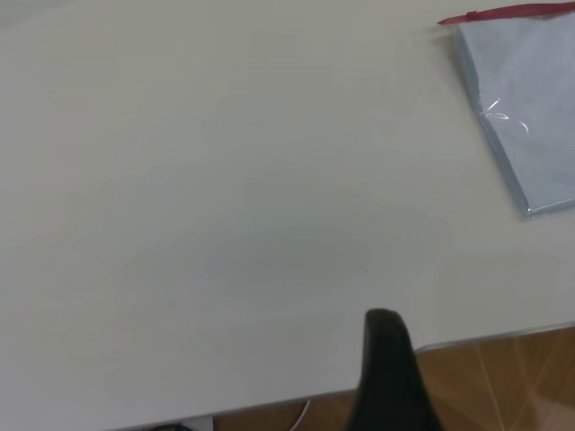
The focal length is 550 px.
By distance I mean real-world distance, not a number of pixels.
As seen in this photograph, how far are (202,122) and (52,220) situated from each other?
17.1 cm

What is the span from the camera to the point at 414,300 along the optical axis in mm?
474

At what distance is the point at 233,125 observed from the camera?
0.56 metres

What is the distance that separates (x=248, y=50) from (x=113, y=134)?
17.1 centimetres

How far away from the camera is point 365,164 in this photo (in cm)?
53.6

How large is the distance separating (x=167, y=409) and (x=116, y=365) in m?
0.06

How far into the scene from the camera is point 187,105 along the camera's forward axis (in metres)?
0.57

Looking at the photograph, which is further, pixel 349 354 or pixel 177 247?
pixel 177 247

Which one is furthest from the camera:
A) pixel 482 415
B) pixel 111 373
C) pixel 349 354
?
pixel 482 415

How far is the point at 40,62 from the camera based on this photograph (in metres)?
0.60

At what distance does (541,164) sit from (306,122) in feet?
0.75

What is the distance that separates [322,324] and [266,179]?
15.3cm

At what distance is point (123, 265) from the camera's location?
1.617 ft

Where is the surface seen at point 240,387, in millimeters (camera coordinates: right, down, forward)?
(-43, 133, 442)

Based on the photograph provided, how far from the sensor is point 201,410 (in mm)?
434

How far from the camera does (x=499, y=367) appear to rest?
1279 millimetres

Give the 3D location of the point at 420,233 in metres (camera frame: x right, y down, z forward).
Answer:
(0.116, 0.011, 0.502)

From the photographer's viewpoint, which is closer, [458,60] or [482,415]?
[458,60]

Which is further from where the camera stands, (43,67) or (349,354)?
(43,67)

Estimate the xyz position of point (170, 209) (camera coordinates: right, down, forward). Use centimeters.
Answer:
(-11.6, -1.2, 51.8)

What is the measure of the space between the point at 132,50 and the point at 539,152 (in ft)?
1.43

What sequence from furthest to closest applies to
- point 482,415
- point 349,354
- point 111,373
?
point 482,415, point 111,373, point 349,354

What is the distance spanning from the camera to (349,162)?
1.763 feet
